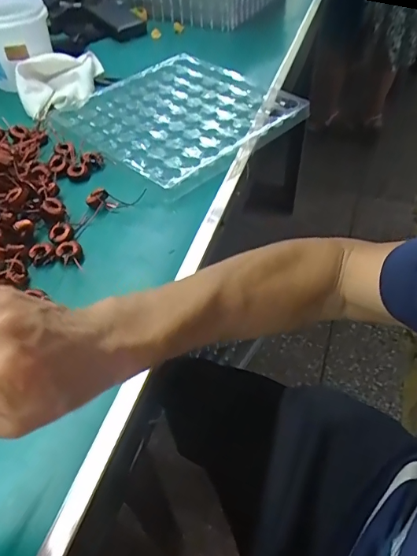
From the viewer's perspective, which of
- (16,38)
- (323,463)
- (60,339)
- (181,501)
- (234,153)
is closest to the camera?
(60,339)

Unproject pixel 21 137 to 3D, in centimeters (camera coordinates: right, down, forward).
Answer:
(-25.3, -19.0, 59.6)

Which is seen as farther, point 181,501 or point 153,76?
point 181,501

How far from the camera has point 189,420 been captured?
0.62 m

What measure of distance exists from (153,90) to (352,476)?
60.2 cm

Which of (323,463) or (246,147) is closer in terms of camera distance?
(323,463)

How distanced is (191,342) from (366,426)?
0.28 metres

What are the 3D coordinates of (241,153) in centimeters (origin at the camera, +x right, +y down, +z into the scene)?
(4.4, -16.7, 59.4)

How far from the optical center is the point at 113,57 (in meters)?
0.89

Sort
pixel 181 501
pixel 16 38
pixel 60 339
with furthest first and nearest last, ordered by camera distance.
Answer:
1. pixel 181 501
2. pixel 16 38
3. pixel 60 339

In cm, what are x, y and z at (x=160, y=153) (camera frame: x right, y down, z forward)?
(-6.5, -16.9, 60.0)

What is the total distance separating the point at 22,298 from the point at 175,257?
252 mm

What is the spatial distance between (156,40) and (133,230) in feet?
1.82

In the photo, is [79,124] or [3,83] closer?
[79,124]

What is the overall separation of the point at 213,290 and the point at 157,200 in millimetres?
265

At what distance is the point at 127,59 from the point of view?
0.89 metres

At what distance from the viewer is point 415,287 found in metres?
0.30

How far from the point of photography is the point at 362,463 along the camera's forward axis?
16.80 inches

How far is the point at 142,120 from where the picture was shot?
2.134 ft

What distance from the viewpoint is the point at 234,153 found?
1.945 feet

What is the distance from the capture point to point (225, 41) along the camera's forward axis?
883 millimetres

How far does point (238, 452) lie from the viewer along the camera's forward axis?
0.60m

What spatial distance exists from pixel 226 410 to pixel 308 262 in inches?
12.39
